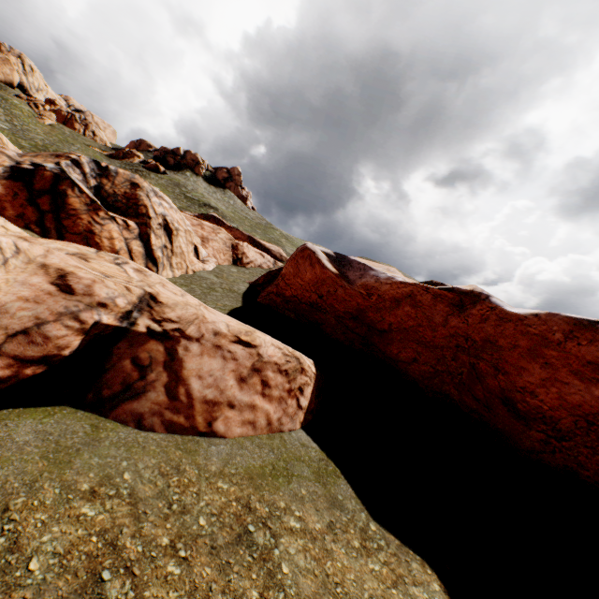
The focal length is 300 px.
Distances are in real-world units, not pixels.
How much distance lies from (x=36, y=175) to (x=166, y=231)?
7370 millimetres

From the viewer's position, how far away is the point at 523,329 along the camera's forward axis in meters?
13.4

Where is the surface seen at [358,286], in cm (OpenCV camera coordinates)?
(365, -78, 1839)

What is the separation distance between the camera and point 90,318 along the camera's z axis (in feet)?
28.1

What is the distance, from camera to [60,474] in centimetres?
668

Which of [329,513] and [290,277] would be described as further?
[290,277]

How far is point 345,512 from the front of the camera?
8602 millimetres

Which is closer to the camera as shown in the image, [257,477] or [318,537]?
[318,537]

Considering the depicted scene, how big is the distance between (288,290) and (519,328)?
536 inches

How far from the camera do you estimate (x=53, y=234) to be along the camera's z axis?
15797mm

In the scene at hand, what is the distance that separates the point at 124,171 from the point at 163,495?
20887 mm

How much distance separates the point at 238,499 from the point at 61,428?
4872 millimetres

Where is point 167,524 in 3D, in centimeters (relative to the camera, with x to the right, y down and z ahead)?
(-295, 501, 667)

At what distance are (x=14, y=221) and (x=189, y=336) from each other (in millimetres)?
12424

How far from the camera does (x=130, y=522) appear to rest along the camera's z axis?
6.41 meters

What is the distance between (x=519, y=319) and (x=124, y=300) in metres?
16.0

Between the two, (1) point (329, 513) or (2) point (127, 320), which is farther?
(2) point (127, 320)

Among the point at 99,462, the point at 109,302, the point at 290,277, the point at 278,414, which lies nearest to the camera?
the point at 99,462

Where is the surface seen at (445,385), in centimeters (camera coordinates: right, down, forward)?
(826, 486, 1700)

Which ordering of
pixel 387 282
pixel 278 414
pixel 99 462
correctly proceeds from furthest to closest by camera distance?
pixel 387 282, pixel 278 414, pixel 99 462

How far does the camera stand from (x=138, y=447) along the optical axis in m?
8.15

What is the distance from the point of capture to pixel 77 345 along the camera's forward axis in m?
8.30

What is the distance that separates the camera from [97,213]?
17.3 m
